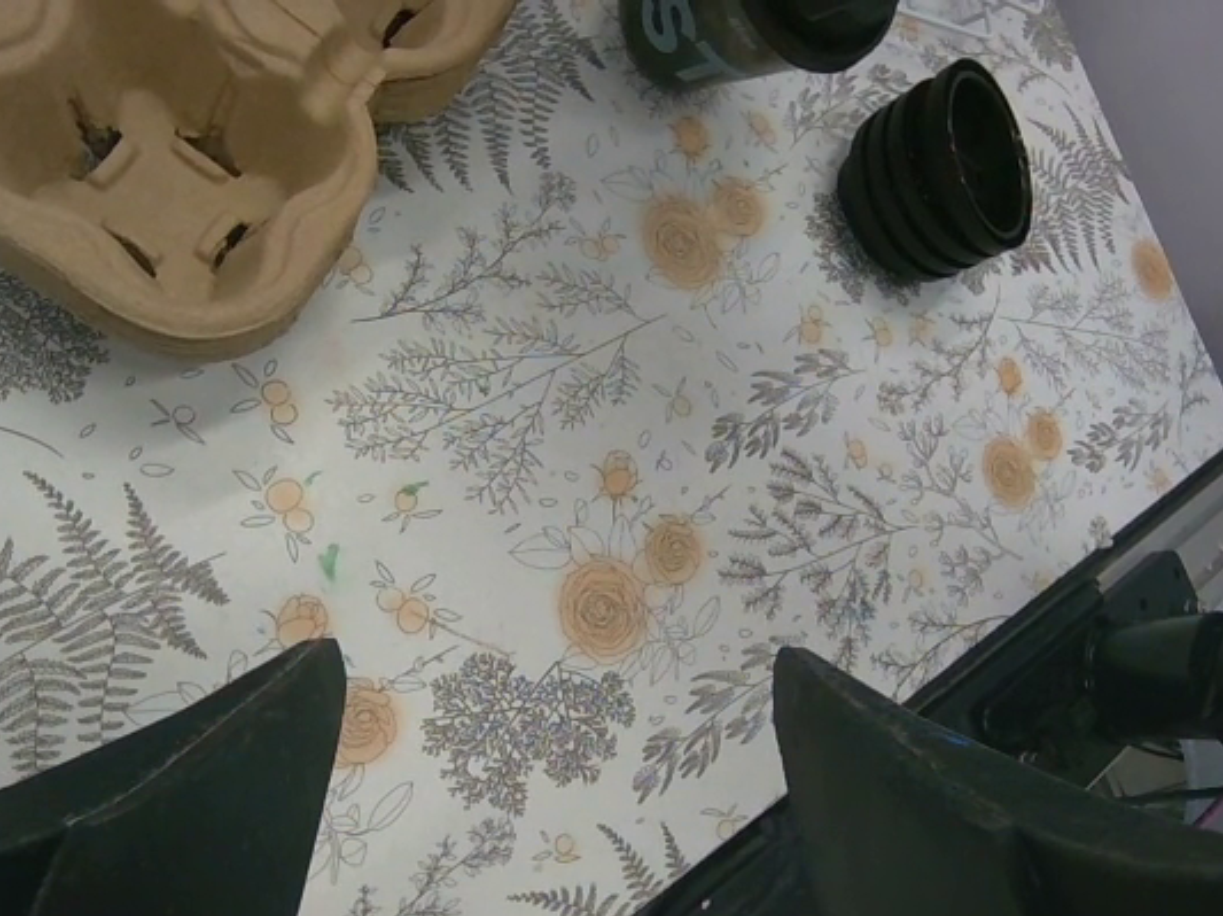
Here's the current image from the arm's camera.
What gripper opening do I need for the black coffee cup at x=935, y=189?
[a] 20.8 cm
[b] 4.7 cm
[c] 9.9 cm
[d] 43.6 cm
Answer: c
